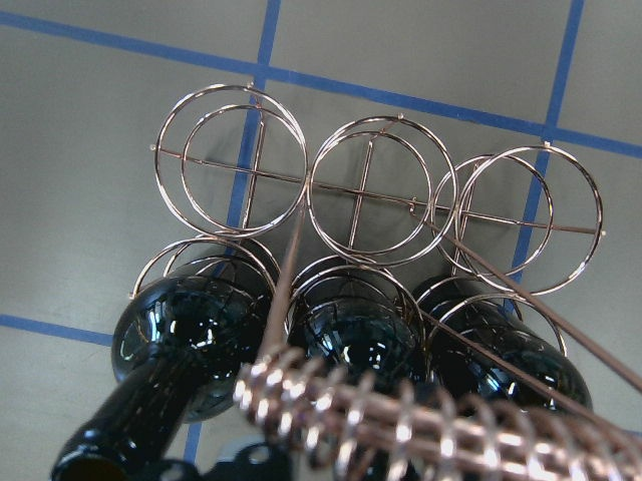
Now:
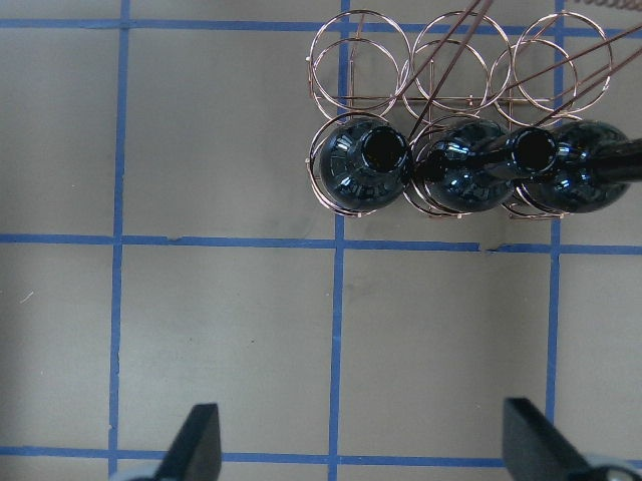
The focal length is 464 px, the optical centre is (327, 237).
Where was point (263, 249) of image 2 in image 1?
[104, 348]
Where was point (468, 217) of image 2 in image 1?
hidden
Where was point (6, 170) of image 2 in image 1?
out of view
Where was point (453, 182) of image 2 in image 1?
hidden
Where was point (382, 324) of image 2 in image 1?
hidden
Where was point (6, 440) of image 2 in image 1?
out of view
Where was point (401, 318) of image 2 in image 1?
hidden
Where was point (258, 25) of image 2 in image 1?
[142, 46]
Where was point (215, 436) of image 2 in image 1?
on the gripper
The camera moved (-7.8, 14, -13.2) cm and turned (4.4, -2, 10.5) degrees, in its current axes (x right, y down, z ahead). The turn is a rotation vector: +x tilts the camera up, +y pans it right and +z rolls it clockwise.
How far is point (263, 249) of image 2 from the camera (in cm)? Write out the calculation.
Match in image 1: (104, 348)
Lens distortion: small
Corrected for the turn = (104, 348) rotated by (-4.4, 2, -10.5) degrees = (146, 422)
Parallax in y = 422 - 249 = 173 px
Pixels from centre = 422 - 237 = 185 px
Depth = (focal length * move down - pixels from centre * move ahead) / parallax = (464 * 14 - 185 * (-13.2)) / 173 = (6496 - (-2442)) / 173 = 8938 / 173 = 51.7 cm
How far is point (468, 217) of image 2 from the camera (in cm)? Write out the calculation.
Match in image 1: hidden, so can't triangulate
Depth by eye ~ 51.2 cm
